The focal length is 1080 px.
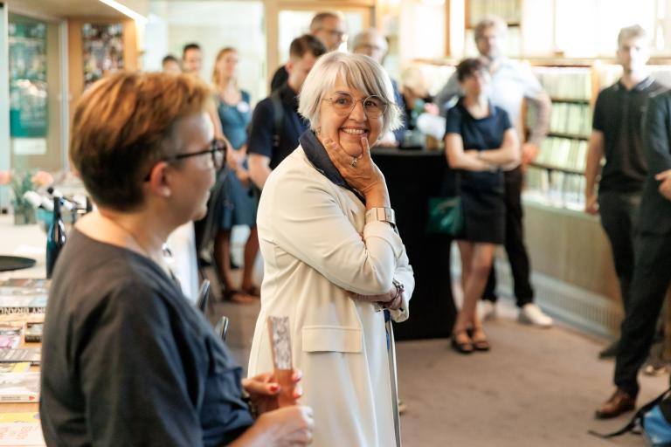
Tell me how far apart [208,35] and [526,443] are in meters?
9.64

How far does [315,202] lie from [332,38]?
3.70 metres

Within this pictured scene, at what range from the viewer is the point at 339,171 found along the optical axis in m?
2.64

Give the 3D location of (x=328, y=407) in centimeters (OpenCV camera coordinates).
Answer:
(-2, 43, 252)

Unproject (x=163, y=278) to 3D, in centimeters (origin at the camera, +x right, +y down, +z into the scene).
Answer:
(-23, 7, 146)

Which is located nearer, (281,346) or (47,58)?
(281,346)

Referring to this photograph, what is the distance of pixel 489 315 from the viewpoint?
7.27 metres

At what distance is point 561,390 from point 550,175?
99.2 inches

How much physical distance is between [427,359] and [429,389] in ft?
2.01

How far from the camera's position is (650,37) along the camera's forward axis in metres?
6.44

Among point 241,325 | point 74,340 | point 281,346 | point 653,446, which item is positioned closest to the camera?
point 74,340

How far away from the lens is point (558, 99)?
762 centimetres

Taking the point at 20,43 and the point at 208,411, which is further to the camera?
the point at 20,43

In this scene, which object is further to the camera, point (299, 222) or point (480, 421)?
point (480, 421)

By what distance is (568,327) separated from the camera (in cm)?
702

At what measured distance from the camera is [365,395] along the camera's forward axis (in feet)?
8.37

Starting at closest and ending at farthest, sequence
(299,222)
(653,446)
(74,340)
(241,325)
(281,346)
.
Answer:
(74,340), (281,346), (299,222), (653,446), (241,325)

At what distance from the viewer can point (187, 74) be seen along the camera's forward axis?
5.07 feet

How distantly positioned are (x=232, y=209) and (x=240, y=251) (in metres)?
2.19

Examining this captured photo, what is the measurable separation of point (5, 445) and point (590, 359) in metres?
4.58

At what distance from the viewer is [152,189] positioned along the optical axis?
1476mm

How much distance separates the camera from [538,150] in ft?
23.0

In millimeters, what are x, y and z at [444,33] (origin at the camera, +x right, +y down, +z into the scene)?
(1016, -1775, 10078)
